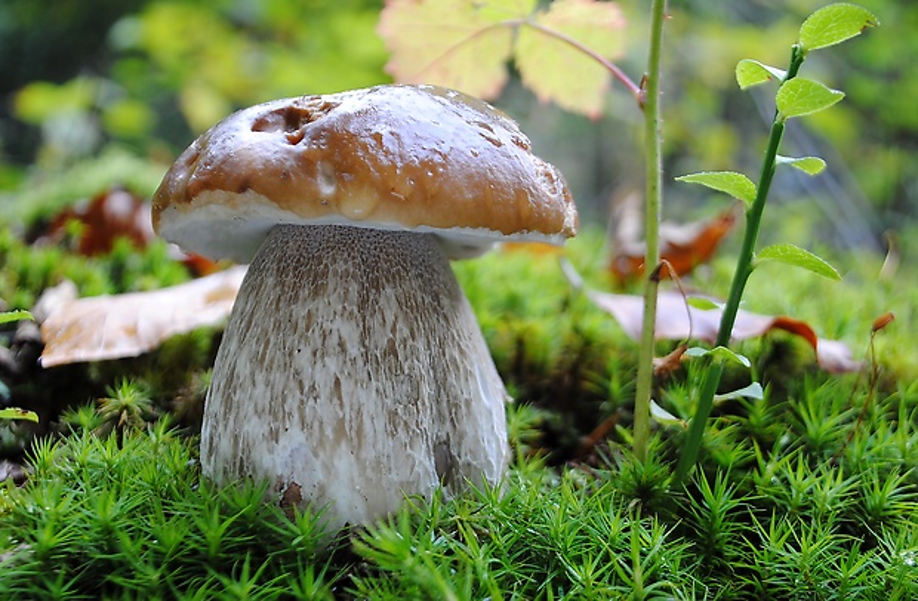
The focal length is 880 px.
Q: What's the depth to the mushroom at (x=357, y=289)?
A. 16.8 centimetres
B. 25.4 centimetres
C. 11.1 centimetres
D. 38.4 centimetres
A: B
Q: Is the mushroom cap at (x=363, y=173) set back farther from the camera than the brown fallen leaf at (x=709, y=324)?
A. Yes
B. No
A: B
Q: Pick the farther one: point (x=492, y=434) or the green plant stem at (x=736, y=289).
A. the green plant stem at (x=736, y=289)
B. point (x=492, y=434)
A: B
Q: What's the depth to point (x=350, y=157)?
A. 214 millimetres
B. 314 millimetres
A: A
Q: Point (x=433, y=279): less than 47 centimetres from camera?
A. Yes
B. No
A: A
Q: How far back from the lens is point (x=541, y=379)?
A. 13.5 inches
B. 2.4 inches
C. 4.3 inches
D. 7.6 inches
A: A
